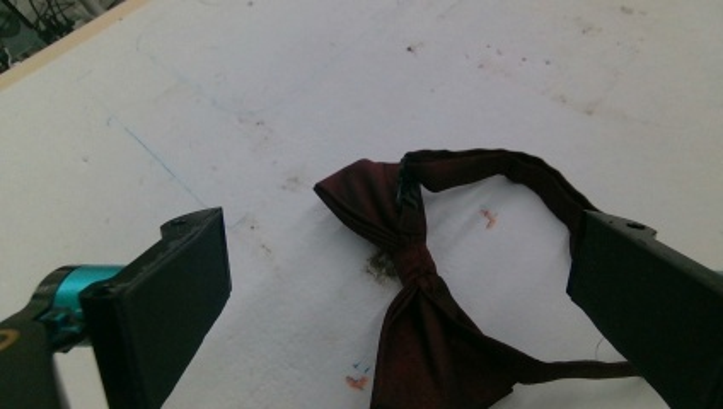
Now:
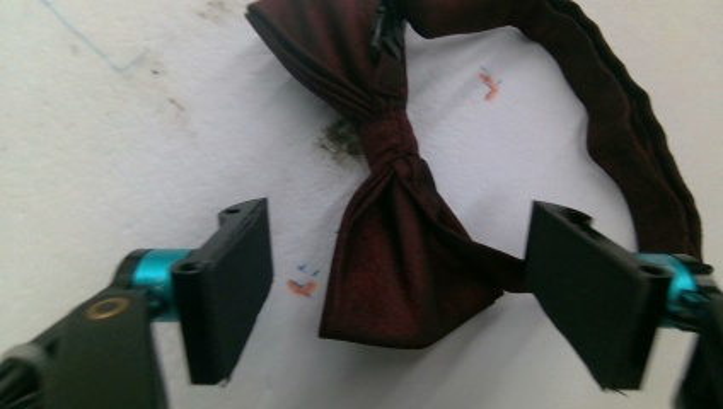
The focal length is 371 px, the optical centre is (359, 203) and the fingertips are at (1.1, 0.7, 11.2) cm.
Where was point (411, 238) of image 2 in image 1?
[435, 335]
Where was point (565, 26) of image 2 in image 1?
[535, 172]
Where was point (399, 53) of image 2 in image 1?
[417, 203]
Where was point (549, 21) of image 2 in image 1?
[523, 170]
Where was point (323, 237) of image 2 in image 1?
[371, 341]
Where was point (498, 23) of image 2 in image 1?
[487, 174]
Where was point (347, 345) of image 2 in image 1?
out of view
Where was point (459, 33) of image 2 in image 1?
[458, 185]
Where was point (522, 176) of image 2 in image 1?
[523, 284]
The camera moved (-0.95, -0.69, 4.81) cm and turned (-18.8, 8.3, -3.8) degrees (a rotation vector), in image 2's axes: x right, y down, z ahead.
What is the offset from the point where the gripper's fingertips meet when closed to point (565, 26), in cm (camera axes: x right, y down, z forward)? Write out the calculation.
Match in image 1: (535, 172)
Lens distortion: small
Corrected for the turn = (535, 172) rotated by (18.8, -8.3, 3.8) degrees = (489, 58)
Parallax in x = 489 - 565 = -76 px
Pixels from centre = 489 - 359 = 130 px
Depth = (focal length × move right - pixels from centre × move ahead) / parallax = (371 × (-0.95) - 130 × 4.81) / (-76) = (-352.45 - 625.3) / (-76) = -977.75 / (-76) = 12.9 cm
Right of the camera = (x - centre x) × depth / focal length = (565 - 359) × 12.9 / 371 = 7.2 cm
Down from the camera = (y - centre y) × depth / focal length = (26 - 203) × 12.9 / 371 = -6.2 cm
Offset = (right, down, depth) - fingertips = (7.2, -6.2, 12.9) - (1.1, 0.7, 11.2) = (6.1, -6.9, 1.7) cm
Would closing now pinch that exact spot? no
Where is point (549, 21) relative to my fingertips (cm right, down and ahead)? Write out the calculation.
Match in image 1: (523, 170)
Lens distortion: small
Corrected for the turn = (523, 170) rotated by (18.8, -8.3, 3.8) degrees = (478, 54)
Parallax in x = 478 - 549 = -71 px
Pixels from centre = 478 - 359 = 119 px
Depth = (focal length × move right - pixels from centre × move ahead) / parallax = (371 × (-0.95) - 119 × 4.81) / (-71) = (-352.45 - 572.39) / (-71) = -924.84 / (-71) = 13.0 cm
Right of the camera = (x - centre x) × depth / focal length = (549 - 359) × 13.0 / 371 = 6.7 cm
Down from the camera = (y - centre y) × depth / focal length = (21 - 203) × 13.0 / 371 = -6.4 cm
Offset = (right, down, depth) - fingertips = (6.7, -6.4, 13.0) - (1.1, 0.7, 11.2) = (5.6, -7.1, 1.8) cm
Would closing now pinch that exact spot? no
